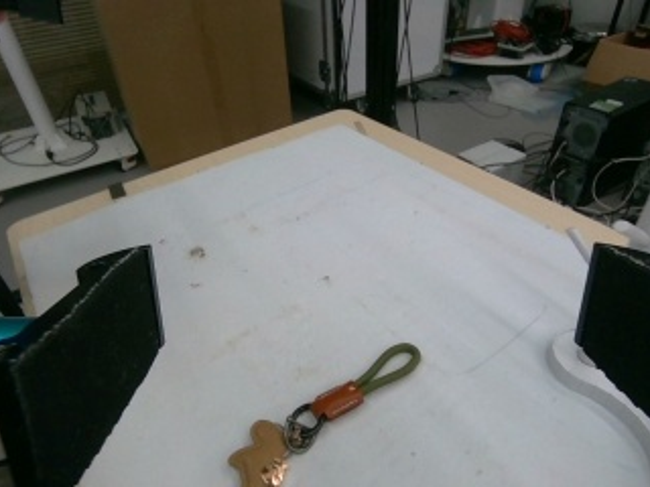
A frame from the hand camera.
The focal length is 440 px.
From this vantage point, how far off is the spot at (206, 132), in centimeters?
198.4 centimeters.

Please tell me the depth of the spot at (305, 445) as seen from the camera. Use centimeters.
31.2 centimeters.

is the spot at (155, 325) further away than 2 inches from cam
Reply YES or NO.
YES.

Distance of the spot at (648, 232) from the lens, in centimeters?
26.5 centimeters.

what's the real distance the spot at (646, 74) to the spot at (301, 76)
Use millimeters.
1703 millimeters.

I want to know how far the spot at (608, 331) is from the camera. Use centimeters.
7.8 centimeters.

